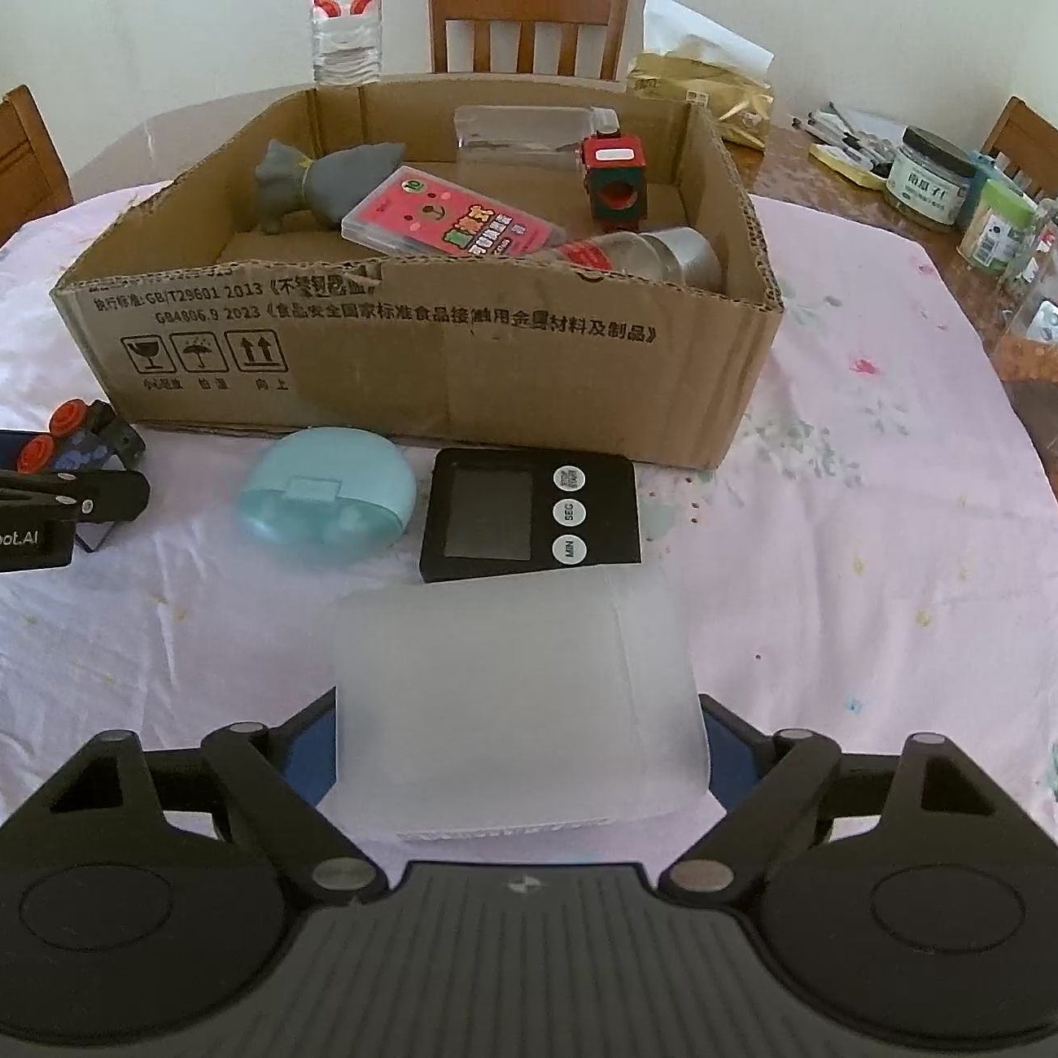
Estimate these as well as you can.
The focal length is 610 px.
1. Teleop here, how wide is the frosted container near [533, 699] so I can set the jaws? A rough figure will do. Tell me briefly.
Side to side, the width of the frosted container near [533, 699] is about 0.08 m.
